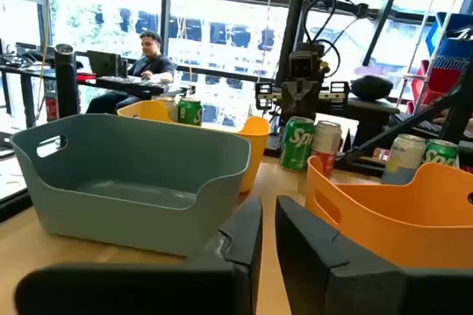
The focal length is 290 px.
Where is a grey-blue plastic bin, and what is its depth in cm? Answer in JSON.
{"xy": [135, 189], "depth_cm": 47.8}
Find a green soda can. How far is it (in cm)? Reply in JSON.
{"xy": [440, 152], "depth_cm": 61.6}
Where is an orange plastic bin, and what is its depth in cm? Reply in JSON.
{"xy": [421, 206], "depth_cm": 46.1}
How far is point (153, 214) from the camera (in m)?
0.304
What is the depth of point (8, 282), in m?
0.275
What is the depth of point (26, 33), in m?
3.267
